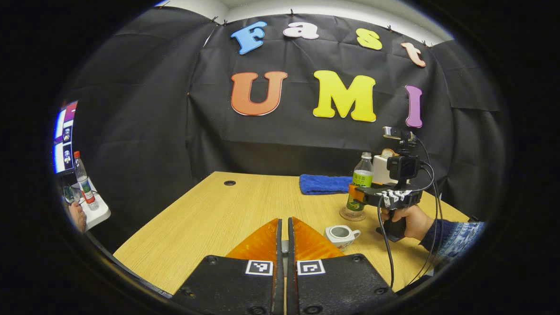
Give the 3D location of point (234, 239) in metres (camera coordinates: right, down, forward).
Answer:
(-0.104, 0.210, 0.288)

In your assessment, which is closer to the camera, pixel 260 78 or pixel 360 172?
pixel 360 172

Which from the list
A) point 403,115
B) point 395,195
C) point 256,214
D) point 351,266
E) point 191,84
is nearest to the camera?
point 351,266

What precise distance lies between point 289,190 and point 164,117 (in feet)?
2.378

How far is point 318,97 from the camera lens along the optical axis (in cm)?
68.0

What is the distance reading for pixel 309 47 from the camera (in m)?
0.634

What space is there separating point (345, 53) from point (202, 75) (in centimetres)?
82.7

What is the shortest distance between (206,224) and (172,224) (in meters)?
0.098

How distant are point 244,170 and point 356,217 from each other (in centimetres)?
59.2

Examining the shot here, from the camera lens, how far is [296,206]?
46.5cm

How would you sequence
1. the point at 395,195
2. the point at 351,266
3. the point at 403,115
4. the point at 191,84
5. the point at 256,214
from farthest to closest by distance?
the point at 191,84, the point at 403,115, the point at 256,214, the point at 395,195, the point at 351,266

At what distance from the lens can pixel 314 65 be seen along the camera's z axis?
0.652 metres

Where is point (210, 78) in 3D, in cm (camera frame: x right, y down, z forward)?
(-40.1, -51.5, 69.0)

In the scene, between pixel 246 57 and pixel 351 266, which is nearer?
pixel 351 266

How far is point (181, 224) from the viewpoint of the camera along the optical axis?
300 mm

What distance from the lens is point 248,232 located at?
32.2 cm

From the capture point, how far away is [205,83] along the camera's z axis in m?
0.691

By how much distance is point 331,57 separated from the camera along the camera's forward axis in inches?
24.60

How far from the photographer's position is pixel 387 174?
53.3 cm

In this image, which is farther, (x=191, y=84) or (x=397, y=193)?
(x=191, y=84)

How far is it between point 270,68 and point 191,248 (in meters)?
0.909

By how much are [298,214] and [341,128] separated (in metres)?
0.504

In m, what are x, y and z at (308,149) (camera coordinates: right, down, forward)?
(0.138, -0.043, 0.719)
